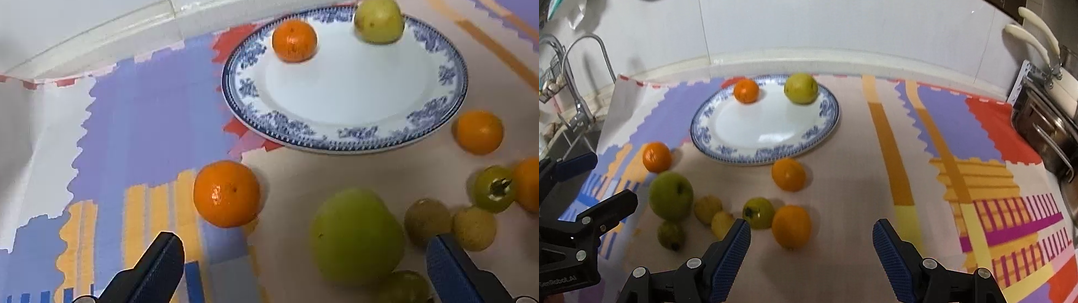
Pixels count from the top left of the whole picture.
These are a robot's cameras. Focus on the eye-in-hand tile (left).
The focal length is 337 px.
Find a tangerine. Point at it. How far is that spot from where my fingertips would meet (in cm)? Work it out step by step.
Where the fingertips would meet: at (304, 232), depth ≈ 13.1 cm
Tangerine: at (293, 40), depth ≈ 28.8 cm
Forward = object depth − fingertip depth = 28.8 − 13.1 = 15.7 cm
Right of the fingertips ≈ -0.9 cm
Down from the fingertips ≈ -12.7 cm
Straight-line distance = √(forward² + right² + down²) = √(15.7² + (-0.9)² + (-12.7)²) = 20.2 cm
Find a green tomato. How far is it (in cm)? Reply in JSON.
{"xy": [492, 188], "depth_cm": 17.2}
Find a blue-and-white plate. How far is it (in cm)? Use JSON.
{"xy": [440, 71], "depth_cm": 27.1}
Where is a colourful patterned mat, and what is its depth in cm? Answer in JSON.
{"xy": [134, 123], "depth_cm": 27.8}
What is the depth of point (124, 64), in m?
0.335
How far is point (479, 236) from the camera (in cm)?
15.8
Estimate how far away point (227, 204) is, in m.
0.179
